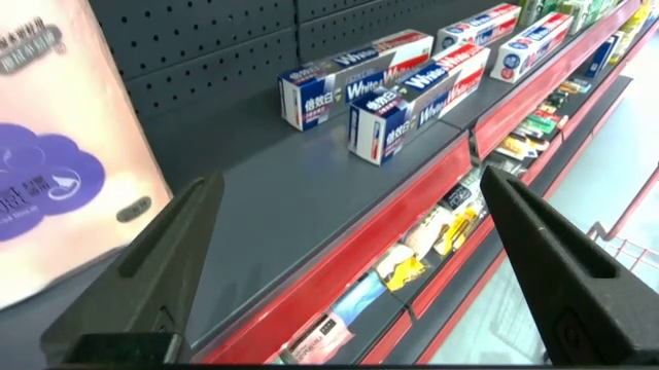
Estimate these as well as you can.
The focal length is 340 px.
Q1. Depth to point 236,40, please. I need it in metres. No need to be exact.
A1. Roughly 0.48 metres.

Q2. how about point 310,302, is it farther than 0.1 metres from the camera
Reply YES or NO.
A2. YES.

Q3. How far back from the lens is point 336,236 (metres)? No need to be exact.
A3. Roughly 0.28 metres.

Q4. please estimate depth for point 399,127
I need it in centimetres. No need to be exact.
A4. Roughly 34 centimetres.

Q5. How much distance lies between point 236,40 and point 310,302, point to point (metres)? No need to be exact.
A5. Roughly 0.39 metres.

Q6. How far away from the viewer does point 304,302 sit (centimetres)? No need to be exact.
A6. Roughly 26 centimetres.

